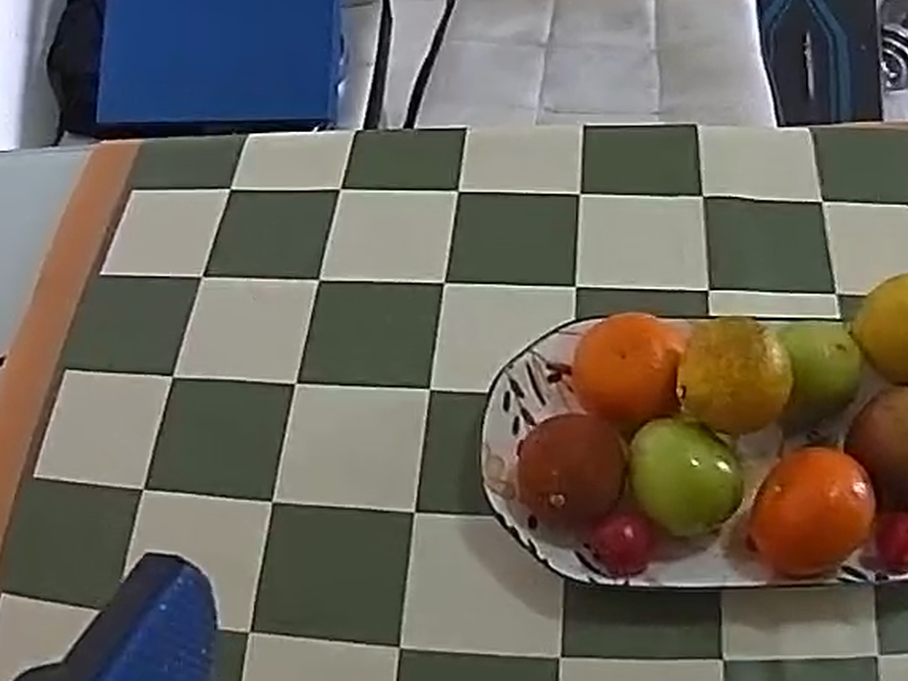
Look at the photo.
1. Give me the width of the dark brown-red fruit near (572, 462), please. Report lengths in inches.
2.1 inches
2. Which is nearest the camera out of the dark brown-red fruit near (572, 462) and the oval floral plate?
The dark brown-red fruit
